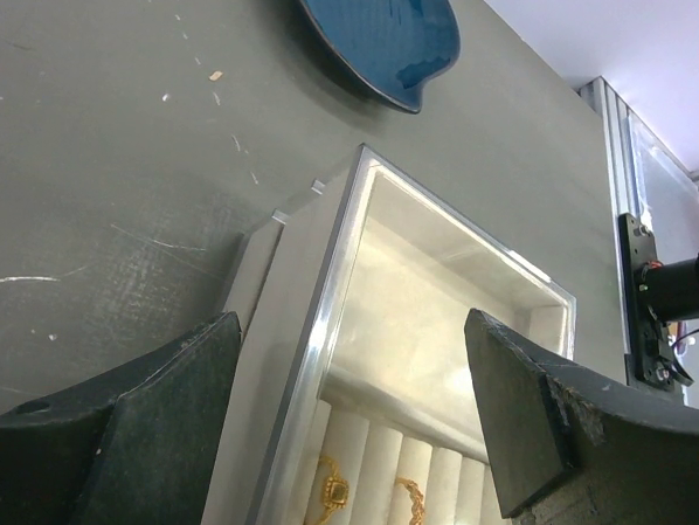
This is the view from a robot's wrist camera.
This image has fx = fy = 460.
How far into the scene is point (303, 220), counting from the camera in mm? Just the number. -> 166
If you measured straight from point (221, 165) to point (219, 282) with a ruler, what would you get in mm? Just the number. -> 65
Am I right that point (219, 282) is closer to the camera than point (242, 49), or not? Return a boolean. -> True
